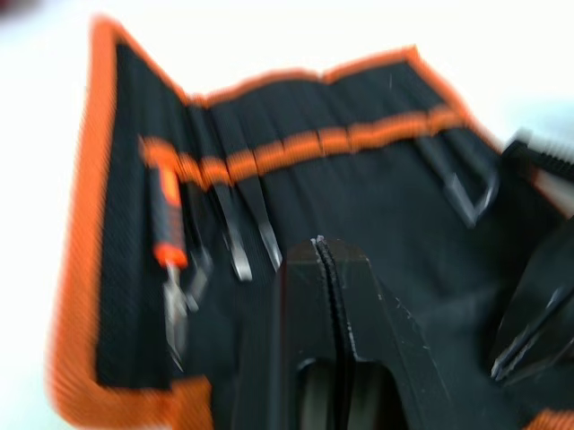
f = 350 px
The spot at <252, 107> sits 21 cm from the camera.
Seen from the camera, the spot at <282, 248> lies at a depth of 15 cm.
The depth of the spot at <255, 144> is 19 cm.
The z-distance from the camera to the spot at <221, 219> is 16 cm.
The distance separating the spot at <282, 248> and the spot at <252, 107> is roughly 10 cm.
